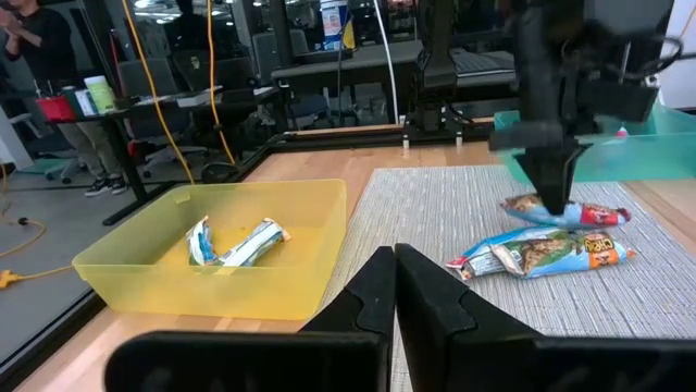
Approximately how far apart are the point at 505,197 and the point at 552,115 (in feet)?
0.583

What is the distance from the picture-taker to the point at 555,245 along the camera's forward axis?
34.9cm

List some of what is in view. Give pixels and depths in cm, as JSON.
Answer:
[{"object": "mat", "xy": [544, 299], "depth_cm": 32.0}]

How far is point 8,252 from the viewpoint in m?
2.355

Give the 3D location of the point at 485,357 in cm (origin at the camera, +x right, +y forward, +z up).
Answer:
(1.7, 4.5, -2.0)

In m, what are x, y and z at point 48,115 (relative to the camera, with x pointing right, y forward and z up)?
(-1.950, 2.243, 0.542)

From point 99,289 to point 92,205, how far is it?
320.9 cm

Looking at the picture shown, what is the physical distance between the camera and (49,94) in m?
2.280

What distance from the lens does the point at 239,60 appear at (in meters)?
2.192

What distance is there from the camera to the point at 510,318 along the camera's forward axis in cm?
6.2

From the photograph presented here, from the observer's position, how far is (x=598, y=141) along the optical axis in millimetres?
461

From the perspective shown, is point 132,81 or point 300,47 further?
point 132,81

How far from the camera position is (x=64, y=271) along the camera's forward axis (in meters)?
2.044

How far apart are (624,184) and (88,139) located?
11.807 ft

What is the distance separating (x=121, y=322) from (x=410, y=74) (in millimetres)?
870

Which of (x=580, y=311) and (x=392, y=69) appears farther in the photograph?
(x=392, y=69)

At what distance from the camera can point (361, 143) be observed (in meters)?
0.776

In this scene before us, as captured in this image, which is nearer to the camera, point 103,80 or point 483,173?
point 483,173
